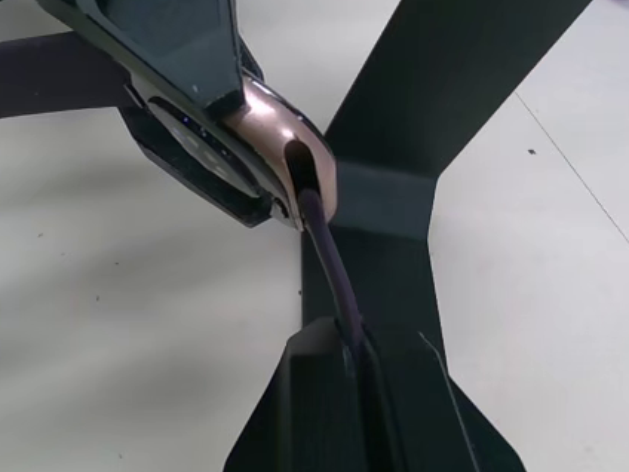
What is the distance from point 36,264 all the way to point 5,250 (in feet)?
0.04

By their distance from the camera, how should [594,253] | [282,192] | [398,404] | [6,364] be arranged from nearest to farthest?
[398,404]
[282,192]
[6,364]
[594,253]

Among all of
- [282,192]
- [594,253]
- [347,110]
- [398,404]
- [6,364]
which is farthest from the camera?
[594,253]

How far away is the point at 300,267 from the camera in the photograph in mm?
234

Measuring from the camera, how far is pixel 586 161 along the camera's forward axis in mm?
325

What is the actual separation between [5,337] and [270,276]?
96 mm

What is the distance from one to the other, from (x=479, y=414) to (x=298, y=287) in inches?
6.33

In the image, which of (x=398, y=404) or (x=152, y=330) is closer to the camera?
(x=398, y=404)

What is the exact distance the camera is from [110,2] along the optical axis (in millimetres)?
82

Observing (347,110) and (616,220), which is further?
(616,220)

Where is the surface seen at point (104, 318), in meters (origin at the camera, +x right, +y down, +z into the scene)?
(-0.073, 0.028, 0.197)

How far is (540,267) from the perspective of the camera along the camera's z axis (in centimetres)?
27.7

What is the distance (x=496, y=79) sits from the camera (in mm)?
214

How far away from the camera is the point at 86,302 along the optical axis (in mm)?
197

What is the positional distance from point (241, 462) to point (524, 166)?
0.28 meters

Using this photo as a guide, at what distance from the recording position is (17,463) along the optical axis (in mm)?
167

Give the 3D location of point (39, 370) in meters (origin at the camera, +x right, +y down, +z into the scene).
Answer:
(-0.089, 0.043, 0.182)

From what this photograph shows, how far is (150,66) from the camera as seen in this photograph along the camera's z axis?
0.275ft

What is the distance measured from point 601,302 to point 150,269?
20.7 centimetres

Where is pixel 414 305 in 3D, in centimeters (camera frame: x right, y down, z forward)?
(4.0, 2.8, 23.7)

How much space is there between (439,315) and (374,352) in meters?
0.17

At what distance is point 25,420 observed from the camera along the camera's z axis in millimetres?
173

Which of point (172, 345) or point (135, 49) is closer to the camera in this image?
point (135, 49)
